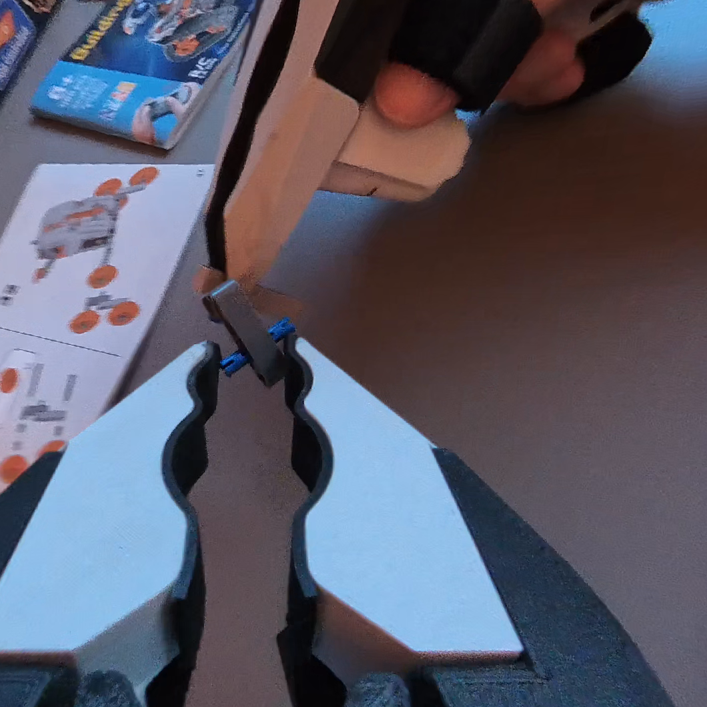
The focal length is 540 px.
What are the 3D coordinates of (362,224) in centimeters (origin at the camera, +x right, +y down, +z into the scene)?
(0.0, -4.9, 21.7)

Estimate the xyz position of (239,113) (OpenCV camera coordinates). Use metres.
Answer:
(-0.036, -0.071, 0.162)

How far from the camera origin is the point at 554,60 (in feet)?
0.572

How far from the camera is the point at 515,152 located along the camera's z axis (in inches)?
8.39

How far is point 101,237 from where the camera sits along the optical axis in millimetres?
250

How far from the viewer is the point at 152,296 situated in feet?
0.744

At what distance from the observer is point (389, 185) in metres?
0.164

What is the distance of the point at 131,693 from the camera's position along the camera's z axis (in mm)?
53

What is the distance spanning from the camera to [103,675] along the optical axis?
5.4 cm

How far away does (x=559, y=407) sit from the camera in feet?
0.565

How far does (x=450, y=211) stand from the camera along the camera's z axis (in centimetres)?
20.9
